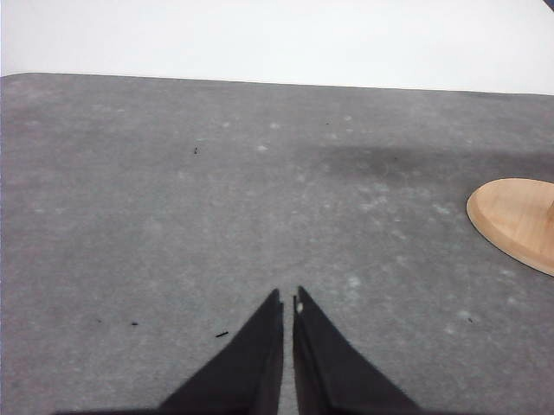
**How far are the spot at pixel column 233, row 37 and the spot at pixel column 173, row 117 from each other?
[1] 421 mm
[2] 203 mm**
2

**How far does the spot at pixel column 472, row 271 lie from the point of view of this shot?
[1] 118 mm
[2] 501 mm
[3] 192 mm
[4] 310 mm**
4

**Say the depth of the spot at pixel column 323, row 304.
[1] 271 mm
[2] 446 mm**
1

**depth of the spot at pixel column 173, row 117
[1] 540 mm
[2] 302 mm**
1

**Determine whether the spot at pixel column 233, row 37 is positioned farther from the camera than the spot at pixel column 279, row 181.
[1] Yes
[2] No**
1

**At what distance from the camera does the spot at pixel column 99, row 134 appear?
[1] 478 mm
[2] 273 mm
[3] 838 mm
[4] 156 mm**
1

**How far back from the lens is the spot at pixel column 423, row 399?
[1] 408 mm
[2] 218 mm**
2

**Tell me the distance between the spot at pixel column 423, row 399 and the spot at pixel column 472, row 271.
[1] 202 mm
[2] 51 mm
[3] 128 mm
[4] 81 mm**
3

